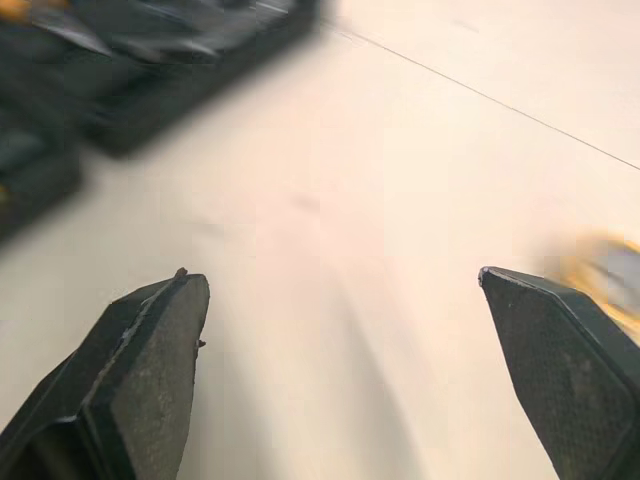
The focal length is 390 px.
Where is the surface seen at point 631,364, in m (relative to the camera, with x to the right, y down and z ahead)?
(0.047, 0.018, 0.058)

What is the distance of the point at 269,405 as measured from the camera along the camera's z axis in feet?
0.45

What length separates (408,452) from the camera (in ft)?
0.42

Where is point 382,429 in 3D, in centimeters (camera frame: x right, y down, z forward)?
(2.2, 6.3, 13.3)

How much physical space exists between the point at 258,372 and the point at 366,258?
6.5 cm

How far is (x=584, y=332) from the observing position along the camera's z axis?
2.49 inches

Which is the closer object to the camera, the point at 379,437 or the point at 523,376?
the point at 523,376

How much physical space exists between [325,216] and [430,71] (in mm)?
143

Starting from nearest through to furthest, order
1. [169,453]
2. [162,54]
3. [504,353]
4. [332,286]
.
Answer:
[169,453] < [504,353] < [332,286] < [162,54]

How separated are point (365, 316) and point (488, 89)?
18.2cm

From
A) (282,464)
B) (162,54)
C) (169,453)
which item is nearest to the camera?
(169,453)

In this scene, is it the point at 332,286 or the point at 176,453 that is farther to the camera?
the point at 332,286

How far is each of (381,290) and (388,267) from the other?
0.039 ft

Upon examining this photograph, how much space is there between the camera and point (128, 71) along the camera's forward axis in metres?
0.22

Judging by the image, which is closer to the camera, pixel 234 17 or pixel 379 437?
pixel 379 437

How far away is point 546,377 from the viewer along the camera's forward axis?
0.07m

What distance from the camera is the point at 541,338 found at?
2.92 inches

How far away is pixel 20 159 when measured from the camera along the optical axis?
0.600ft

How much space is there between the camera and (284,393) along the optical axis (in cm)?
13.9

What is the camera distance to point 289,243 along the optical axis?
175mm

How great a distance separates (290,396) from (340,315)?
3.6 centimetres

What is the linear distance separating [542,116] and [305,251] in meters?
0.17

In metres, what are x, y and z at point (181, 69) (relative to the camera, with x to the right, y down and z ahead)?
(-0.078, -0.100, 0.223)
